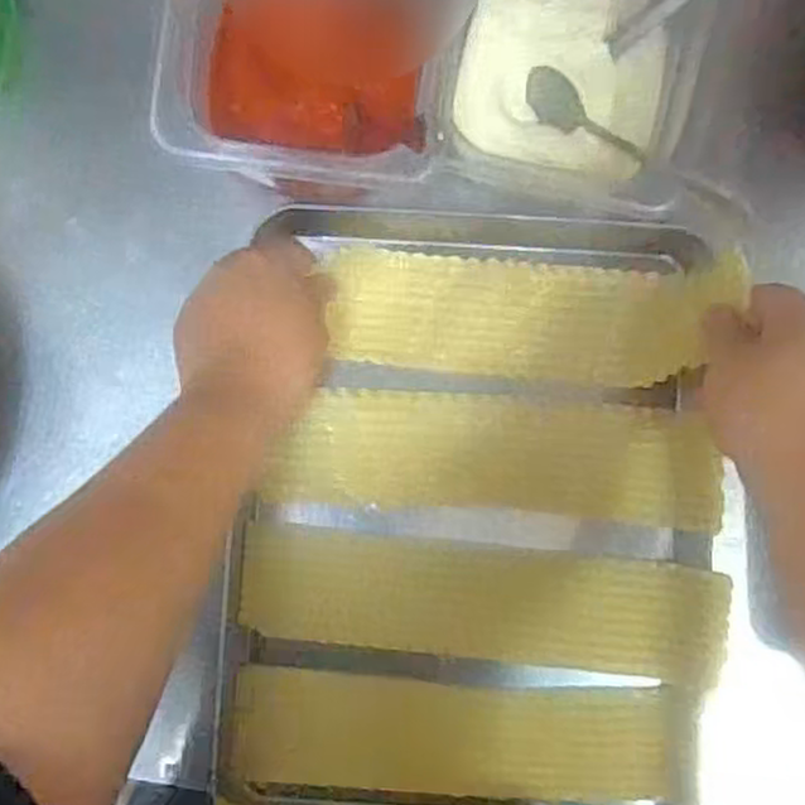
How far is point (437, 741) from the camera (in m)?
0.584
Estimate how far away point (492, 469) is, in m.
0.602
